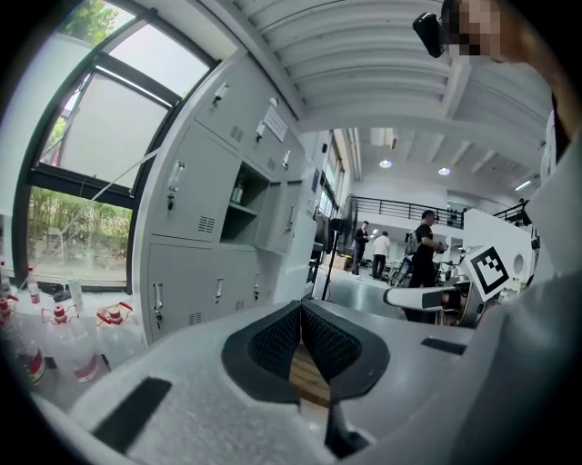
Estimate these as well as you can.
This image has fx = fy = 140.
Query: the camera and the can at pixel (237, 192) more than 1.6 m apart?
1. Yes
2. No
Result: 2
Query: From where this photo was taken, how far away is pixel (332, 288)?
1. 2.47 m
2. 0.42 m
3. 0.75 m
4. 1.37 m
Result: 1
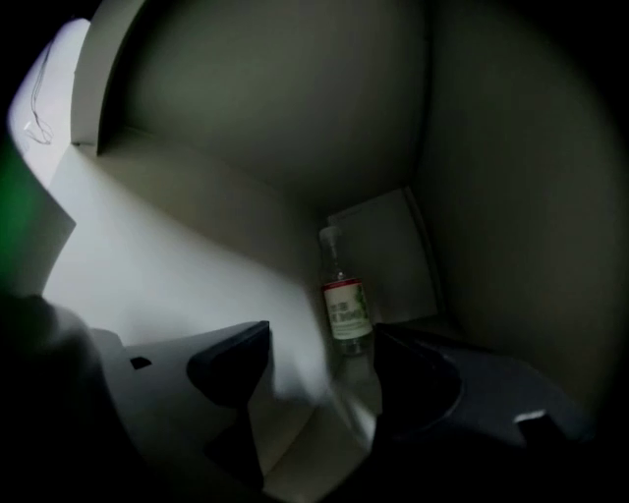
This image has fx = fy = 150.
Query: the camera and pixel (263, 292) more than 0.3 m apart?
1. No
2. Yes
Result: 1
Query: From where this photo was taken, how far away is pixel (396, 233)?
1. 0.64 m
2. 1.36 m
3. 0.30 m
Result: 3
